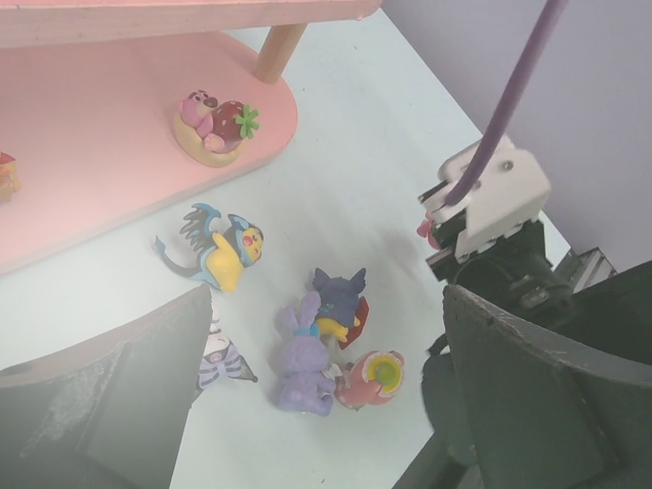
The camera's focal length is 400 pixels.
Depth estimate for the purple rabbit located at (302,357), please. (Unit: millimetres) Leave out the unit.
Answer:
288
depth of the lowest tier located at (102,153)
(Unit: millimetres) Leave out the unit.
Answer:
291
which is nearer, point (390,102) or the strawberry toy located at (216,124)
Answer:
strawberry toy located at (216,124)
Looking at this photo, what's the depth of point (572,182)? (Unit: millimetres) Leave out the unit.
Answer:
713
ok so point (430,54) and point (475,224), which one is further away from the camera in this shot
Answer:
point (430,54)
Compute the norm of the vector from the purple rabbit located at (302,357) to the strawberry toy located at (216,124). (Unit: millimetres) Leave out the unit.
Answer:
190
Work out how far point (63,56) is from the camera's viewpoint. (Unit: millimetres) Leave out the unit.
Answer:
313
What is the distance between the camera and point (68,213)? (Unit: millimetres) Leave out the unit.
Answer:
260
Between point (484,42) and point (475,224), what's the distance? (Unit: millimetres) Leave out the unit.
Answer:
657
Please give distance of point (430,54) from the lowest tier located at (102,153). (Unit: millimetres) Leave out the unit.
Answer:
705
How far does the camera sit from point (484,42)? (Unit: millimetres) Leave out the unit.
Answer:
727
